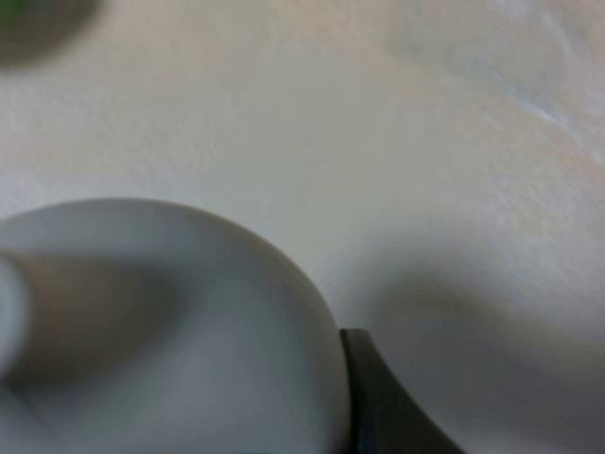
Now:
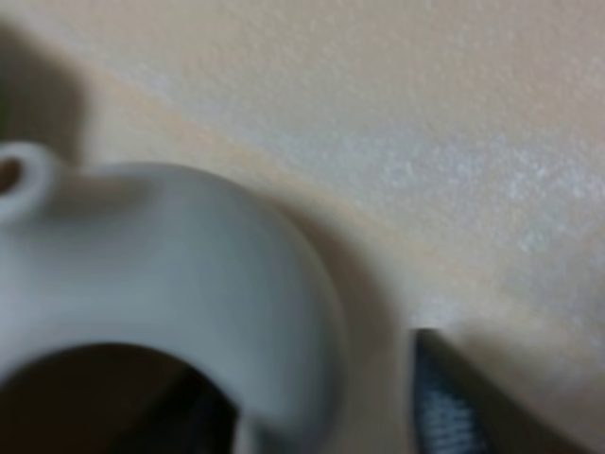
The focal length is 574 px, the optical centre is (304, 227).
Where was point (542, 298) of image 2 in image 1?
[415, 53]
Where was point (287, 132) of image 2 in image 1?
out of view
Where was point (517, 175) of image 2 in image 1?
out of view
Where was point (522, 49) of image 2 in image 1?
out of view
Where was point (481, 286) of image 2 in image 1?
[377, 48]
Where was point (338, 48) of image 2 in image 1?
out of view
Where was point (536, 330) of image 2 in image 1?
[413, 77]
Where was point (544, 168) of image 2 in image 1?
out of view
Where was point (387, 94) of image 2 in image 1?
out of view
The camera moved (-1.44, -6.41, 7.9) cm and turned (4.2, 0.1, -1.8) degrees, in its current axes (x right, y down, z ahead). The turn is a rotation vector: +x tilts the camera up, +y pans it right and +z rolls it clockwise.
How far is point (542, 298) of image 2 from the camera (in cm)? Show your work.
Same point in image 1: (415, 53)
Lens distortion: small
Corrected for the turn = (415, 53) rotated by (-4.2, -0.1, 1.8) degrees = (417, 102)
Parallax in y = 102 - 298 = -196 px
Pixels from centre = 102 - 227 = -125 px
Depth = (focal length × move down - pixels from centre × move ahead) / parallax = (574 × (-6.41) - (-125) × 7.9) / (-196) = (-3679.34 - (-987.5)) / (-196) = -2691.84 / (-196) = 13.7 cm
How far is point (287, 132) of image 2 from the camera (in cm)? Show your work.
Same point in image 1: out of view, so can't triangulate
Depth ≈ 14.1 cm
